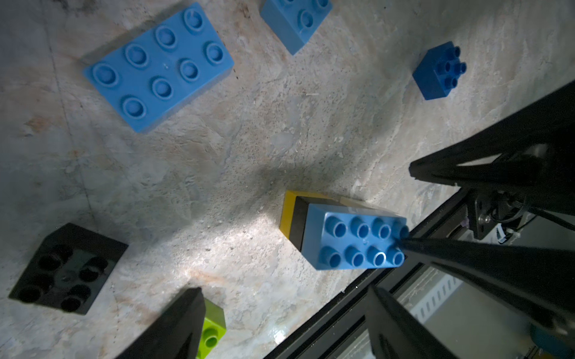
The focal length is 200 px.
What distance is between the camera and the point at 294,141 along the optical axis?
0.156m

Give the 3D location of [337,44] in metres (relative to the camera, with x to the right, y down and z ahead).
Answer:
(0.041, -0.101, 0.157)

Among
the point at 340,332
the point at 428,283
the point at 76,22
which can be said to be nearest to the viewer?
the point at 76,22

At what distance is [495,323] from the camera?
356 mm

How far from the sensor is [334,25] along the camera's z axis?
0.154 meters

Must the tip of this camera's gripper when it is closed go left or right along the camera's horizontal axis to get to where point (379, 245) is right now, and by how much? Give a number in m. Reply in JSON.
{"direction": "right", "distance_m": 0.063}

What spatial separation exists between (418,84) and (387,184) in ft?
0.311

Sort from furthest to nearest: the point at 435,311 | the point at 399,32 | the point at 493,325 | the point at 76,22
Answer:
the point at 493,325, the point at 435,311, the point at 399,32, the point at 76,22

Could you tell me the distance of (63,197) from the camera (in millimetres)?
110

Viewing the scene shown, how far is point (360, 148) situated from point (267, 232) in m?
0.108

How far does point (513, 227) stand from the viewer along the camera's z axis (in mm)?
281

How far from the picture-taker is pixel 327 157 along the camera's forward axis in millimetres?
170

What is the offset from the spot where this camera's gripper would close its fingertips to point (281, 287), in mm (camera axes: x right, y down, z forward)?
(-2, 34, 79)

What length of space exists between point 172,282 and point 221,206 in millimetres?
59

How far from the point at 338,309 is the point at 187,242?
0.528 feet

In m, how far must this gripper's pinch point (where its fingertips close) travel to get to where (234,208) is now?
0.071

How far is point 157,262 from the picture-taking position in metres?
0.133

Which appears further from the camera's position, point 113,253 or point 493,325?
point 493,325

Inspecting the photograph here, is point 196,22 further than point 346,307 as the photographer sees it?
No

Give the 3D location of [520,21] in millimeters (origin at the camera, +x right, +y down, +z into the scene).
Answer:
(287, -183, 245)

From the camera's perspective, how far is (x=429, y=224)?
0.237m

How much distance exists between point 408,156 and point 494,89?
15.9 centimetres

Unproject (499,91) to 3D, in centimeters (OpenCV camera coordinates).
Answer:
(26.8, -10.7, 25.1)

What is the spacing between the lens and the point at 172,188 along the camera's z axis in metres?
0.130

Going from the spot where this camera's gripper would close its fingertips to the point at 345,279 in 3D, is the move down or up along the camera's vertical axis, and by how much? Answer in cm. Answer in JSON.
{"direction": "down", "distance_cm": 4.0}

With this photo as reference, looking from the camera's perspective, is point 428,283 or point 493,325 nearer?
point 428,283

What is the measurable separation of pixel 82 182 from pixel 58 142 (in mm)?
22
